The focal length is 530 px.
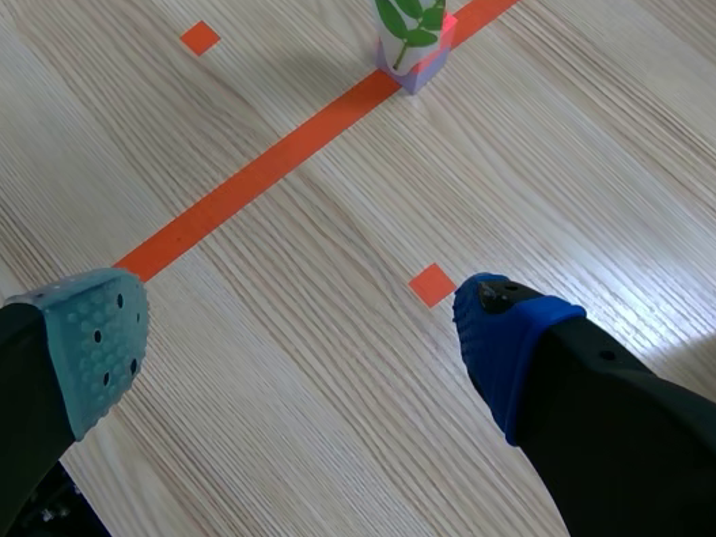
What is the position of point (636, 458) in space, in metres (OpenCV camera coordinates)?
(0.040, 0.028, 0.076)

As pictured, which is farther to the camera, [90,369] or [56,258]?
[56,258]

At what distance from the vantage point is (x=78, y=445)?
10.66 inches

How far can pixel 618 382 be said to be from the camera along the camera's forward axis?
8.0cm

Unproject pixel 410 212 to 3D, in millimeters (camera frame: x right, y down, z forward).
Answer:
(31, -33, 315)

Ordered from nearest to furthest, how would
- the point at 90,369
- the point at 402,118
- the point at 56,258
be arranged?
the point at 90,369 < the point at 56,258 < the point at 402,118

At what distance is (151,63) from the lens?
1.118 ft

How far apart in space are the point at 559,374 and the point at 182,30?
34.4 centimetres

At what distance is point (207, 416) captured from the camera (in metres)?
0.277

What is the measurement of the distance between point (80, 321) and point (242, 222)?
211 mm

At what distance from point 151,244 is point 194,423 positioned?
0.345ft

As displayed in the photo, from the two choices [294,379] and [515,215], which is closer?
[294,379]

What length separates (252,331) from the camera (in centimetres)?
29.1

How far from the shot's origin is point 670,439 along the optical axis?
70 mm

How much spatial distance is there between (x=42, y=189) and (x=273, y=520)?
23.2cm

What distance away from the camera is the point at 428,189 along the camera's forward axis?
31.9 cm

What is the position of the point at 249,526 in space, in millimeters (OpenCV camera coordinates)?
(-55, 130, 262)

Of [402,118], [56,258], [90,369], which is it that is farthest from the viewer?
[402,118]

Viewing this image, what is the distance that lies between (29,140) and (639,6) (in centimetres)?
40.8

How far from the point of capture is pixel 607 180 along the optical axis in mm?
324

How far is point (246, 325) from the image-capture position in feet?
0.958

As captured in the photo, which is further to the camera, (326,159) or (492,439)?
(326,159)

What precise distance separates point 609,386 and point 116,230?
29.0 cm
